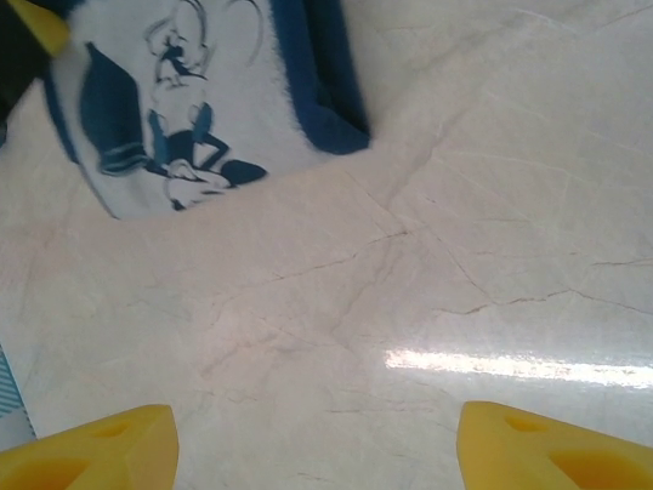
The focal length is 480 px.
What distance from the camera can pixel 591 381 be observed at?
0.750ft

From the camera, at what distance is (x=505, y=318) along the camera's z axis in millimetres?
242

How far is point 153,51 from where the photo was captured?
0.837 ft

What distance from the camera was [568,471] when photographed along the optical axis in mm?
71

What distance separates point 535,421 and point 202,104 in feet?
0.744

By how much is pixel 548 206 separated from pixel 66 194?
39.8 centimetres

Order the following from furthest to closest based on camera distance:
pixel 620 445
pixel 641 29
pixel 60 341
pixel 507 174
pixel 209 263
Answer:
pixel 60 341 → pixel 209 263 → pixel 507 174 → pixel 641 29 → pixel 620 445

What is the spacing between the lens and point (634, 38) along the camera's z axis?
18.3 centimetres

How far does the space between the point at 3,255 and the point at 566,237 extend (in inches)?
22.93

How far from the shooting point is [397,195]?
25.3cm

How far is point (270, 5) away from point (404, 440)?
259 mm

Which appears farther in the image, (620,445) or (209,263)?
(209,263)

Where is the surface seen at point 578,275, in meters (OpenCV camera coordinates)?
(0.113, 0.014, 0.218)

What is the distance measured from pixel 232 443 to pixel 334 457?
108mm

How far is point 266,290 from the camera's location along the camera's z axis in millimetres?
325

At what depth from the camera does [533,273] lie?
0.229 metres

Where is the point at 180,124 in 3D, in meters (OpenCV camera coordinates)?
(-0.082, -0.068, 0.264)

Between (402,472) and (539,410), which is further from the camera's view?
(402,472)

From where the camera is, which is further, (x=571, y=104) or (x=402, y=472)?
(x=402, y=472)

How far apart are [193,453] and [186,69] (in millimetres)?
349

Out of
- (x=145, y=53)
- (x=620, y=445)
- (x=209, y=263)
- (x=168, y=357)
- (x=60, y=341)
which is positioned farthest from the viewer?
(x=60, y=341)

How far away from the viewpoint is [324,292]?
11.75 inches

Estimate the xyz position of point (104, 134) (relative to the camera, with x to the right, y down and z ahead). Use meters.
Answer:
(-0.136, -0.068, 0.286)
